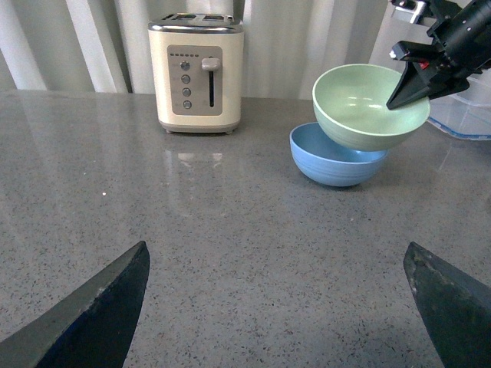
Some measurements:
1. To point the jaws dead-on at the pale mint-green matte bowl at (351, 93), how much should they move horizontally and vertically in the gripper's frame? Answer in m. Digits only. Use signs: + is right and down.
[0.146, 0.033]
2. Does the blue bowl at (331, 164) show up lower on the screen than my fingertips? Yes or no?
no
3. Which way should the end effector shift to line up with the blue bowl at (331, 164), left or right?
right
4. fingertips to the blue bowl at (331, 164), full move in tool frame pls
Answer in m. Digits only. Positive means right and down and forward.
[0.099, 0.095, 0.268]
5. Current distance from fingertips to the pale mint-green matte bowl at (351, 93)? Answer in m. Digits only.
0.402
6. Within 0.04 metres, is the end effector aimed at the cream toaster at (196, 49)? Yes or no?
no
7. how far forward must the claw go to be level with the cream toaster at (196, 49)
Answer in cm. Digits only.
43.7
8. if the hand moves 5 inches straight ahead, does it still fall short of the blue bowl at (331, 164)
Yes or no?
yes
